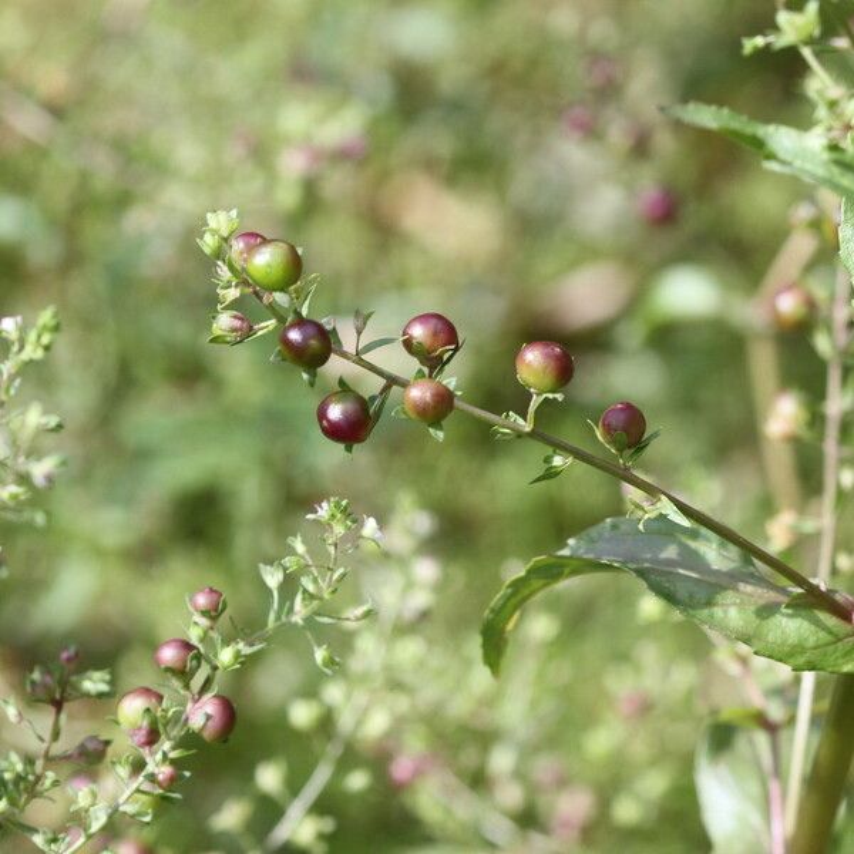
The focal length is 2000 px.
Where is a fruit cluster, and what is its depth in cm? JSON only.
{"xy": [414, 338], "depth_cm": 16.1}
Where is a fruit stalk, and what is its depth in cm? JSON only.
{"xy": [626, 478], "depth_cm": 15.9}
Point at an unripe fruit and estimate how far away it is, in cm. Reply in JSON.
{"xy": [544, 366], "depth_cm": 16.0}
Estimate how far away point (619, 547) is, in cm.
18.1
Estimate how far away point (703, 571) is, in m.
0.18
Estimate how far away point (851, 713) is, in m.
0.18
